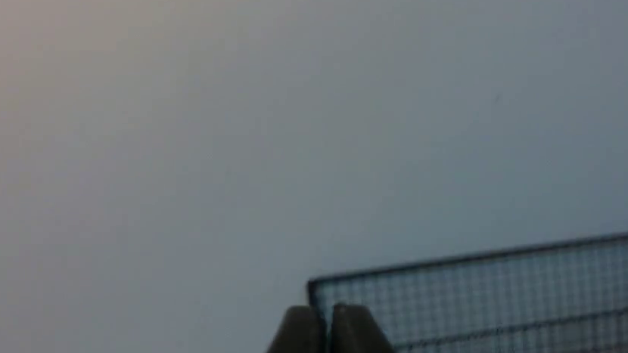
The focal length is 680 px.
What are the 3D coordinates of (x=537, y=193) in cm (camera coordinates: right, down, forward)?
(21.6, 1.7, 66.1)

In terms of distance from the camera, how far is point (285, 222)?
591 mm

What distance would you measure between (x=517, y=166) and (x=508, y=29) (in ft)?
0.422

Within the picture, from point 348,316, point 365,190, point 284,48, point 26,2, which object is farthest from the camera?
point 365,190

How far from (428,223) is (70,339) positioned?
0.325m

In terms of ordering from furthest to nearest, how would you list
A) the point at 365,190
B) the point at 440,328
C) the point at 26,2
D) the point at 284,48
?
the point at 440,328, the point at 365,190, the point at 284,48, the point at 26,2

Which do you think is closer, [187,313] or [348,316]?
[348,316]

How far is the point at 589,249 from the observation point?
68.8 cm

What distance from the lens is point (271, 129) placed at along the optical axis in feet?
1.878

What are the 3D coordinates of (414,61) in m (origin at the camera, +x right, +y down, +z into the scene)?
(0.088, -0.101, 0.601)

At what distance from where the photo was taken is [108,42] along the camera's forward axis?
1.694 feet

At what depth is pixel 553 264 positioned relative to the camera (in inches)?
26.76

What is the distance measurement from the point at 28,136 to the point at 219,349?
0.237 m

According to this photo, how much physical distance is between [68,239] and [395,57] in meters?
0.310

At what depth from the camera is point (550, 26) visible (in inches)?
24.91

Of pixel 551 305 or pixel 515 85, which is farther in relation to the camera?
pixel 551 305

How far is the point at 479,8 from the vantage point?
0.609m

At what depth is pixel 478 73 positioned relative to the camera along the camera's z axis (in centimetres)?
62.1

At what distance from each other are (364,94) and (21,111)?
0.274 metres

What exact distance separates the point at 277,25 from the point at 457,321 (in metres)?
0.328

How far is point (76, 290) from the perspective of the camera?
21.48 inches

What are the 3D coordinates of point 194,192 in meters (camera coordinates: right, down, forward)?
(-0.098, 0.013, 0.562)

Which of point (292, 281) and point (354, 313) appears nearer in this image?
point (354, 313)
